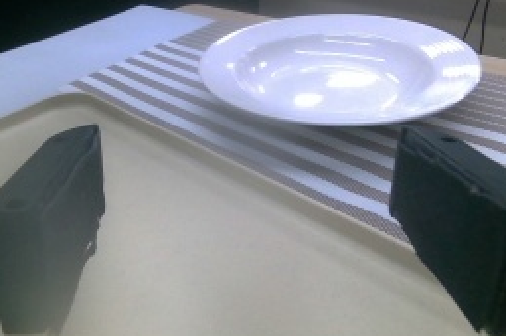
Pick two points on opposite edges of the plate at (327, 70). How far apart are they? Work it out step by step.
Actual span ≈ 20.2 cm
Edges: (200, 70), (481, 70)
Span in pixels = 481 − 200 = 281 px
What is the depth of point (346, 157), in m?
0.28
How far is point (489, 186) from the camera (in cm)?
7.1
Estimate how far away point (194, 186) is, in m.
0.27
